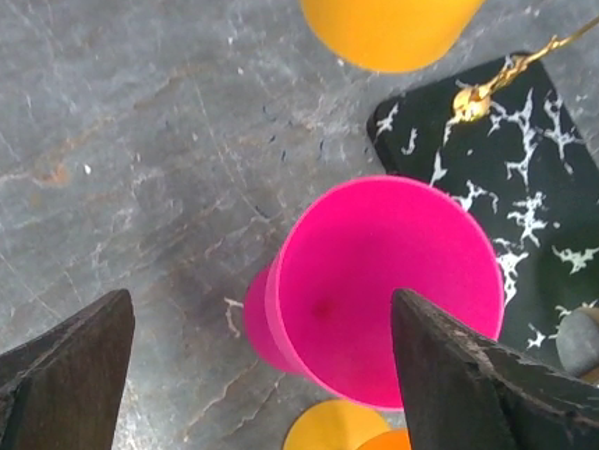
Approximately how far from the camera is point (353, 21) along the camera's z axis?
0.763 ft

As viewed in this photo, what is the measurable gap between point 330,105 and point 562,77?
0.610ft

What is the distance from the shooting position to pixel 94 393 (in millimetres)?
109

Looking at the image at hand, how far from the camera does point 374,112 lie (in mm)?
375

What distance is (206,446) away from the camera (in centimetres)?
32.3

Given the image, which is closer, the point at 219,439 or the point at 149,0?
the point at 219,439

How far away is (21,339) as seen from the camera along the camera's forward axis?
315mm

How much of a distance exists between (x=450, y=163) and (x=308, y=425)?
19.4cm

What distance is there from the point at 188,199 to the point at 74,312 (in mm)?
99

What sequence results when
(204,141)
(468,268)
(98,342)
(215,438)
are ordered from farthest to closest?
(204,141), (215,438), (468,268), (98,342)

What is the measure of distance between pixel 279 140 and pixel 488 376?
30.0 cm

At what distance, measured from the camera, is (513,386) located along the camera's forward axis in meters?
0.081

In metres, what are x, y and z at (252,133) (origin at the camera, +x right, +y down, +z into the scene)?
(-0.032, -0.062, 0.368)

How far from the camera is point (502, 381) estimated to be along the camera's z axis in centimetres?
8.4

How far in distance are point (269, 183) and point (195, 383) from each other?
137 millimetres

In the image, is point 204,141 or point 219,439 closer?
point 219,439

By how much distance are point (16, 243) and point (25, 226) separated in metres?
0.012

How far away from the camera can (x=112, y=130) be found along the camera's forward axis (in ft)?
1.149

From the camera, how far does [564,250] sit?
1.227 feet

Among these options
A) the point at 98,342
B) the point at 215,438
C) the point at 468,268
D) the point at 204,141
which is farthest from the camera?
the point at 204,141

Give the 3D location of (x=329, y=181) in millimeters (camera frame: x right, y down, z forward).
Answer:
(20, -29, 372)

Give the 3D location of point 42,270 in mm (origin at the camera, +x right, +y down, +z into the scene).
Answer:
(-158, 28, 325)

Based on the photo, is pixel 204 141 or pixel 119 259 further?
pixel 204 141
